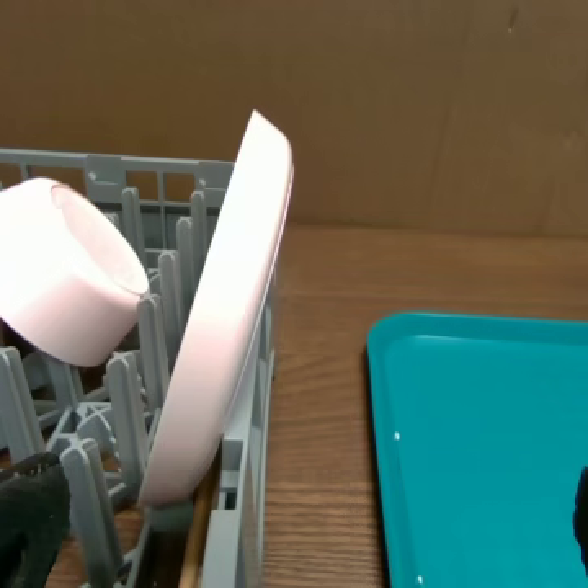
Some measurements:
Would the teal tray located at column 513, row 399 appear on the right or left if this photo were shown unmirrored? right
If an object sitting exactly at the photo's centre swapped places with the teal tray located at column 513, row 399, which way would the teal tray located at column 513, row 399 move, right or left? left
